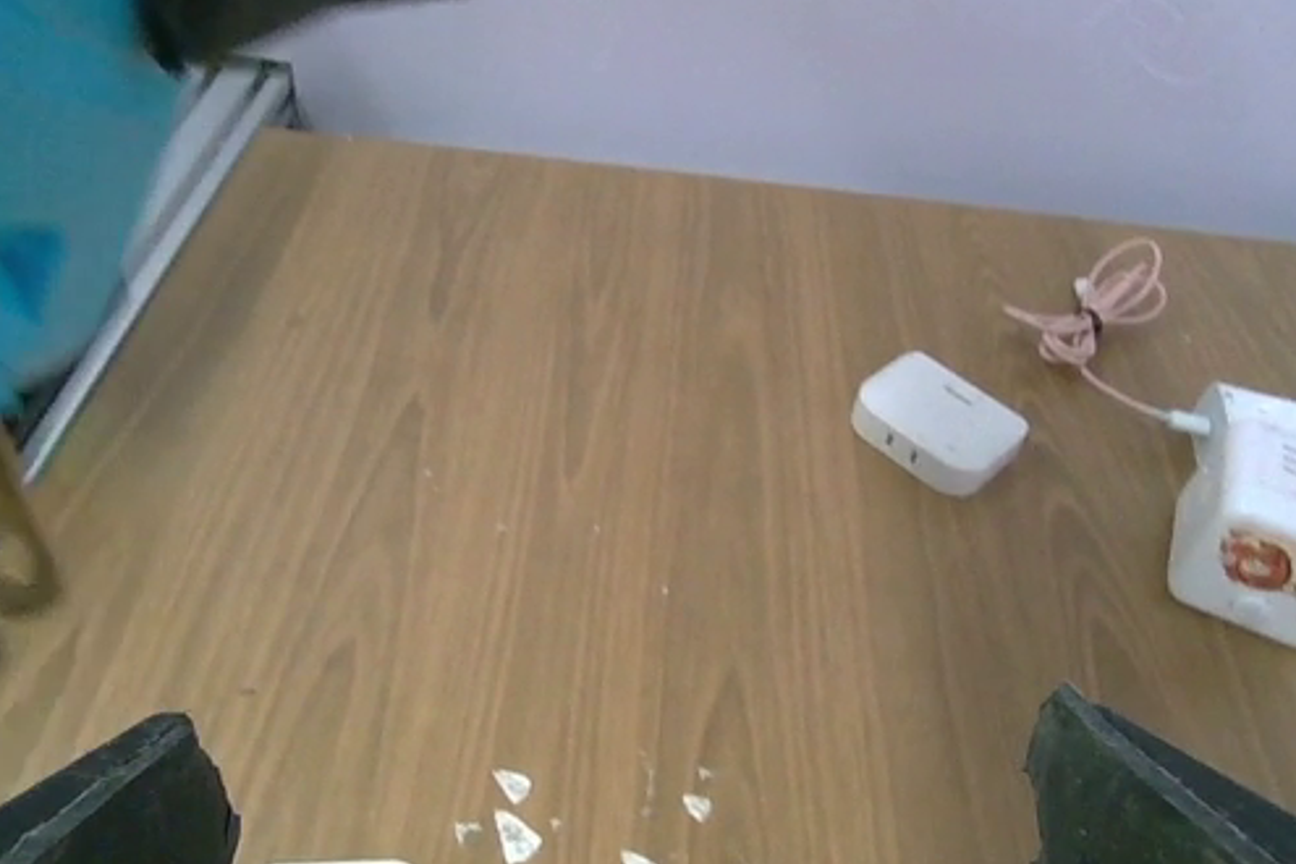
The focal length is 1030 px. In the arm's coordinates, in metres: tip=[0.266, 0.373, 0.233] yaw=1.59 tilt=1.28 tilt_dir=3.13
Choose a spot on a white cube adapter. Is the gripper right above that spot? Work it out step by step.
White cube adapter: pixel (1276, 514)
Where the gripper would land: below the picture
Offset right in the picture ≈ 0.250 m
Offset up in the picture ≈ 0.191 m
Picture right, in the arm's axes = (cos(yaw), sin(yaw)) = (cos(1.59), sin(1.59)) = (-0.019, 1.000)
Picture up, in the arm's axes = (-sin(yaw), cos(yaw)) = (-1.000, -0.019)
Move = offset right · picture right + offset up · picture up = 0.250 · (-0.019, 1.000) + 0.191 · (-1.000, -0.019) = (-0.196, 0.246) m
Target = tip + move = (0.266, 0.373) + (-0.196, 0.246) = (0.070, 0.619) m
Length of the move = √((-0.196)² + 0.246²) = 0.315 m
Lined up (within 0.02 m)? 0.315 ≥ 0.02, so no
